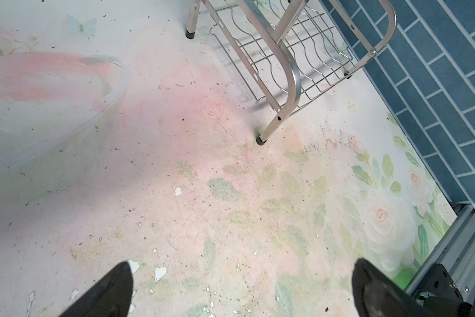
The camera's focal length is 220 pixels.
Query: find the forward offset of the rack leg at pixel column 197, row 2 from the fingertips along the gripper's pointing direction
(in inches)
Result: 13.5 in.
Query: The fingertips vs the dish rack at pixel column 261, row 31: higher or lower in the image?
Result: Lower.
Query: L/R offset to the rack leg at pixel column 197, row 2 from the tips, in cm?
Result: Left: 7.1 cm.
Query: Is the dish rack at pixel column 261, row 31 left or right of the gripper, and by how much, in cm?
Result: Right: 2.3 cm.
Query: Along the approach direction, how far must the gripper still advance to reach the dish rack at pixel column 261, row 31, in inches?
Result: 9.2 in.
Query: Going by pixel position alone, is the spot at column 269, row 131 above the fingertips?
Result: Yes.
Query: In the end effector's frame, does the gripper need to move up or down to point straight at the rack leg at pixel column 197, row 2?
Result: Up.
